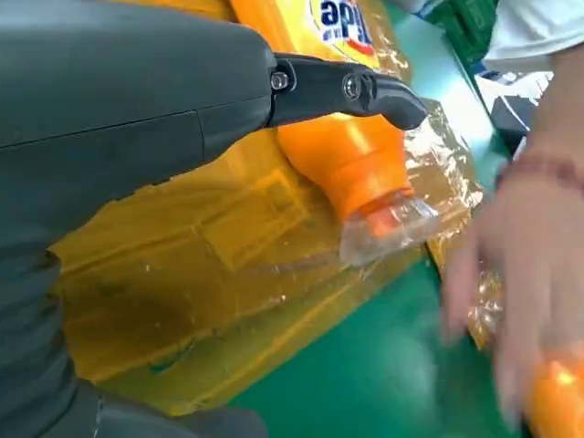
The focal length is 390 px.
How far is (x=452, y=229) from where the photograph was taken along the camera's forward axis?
0.34m

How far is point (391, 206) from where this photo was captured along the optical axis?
0.693ft

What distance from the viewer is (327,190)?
22.7cm

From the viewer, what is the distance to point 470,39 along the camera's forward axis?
1.44 m

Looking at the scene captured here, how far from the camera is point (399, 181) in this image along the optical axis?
21.1 centimetres

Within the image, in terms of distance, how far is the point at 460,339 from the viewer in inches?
11.93

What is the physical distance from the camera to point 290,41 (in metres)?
0.21
